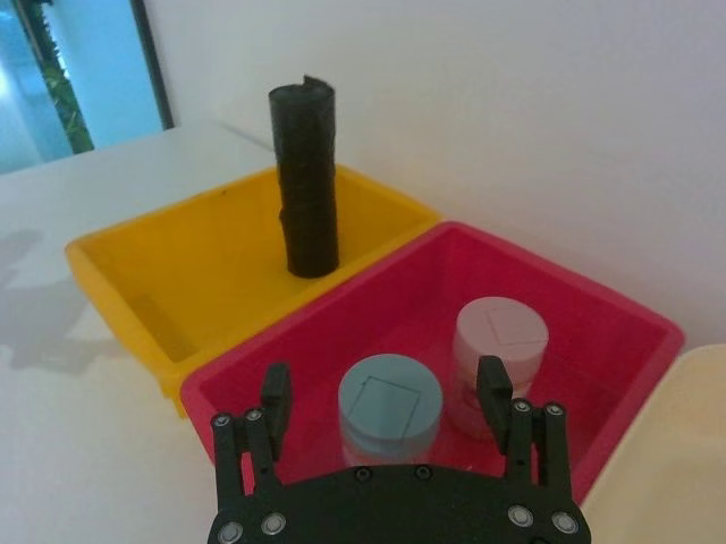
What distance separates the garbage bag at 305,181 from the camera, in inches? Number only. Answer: 12.9
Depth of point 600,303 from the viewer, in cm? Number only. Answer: 28.5
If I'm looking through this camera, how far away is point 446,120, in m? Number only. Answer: 0.387
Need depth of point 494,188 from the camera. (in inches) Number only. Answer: 15.1
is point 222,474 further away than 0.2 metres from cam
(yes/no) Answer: no
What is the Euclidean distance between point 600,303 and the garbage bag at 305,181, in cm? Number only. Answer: 21.7
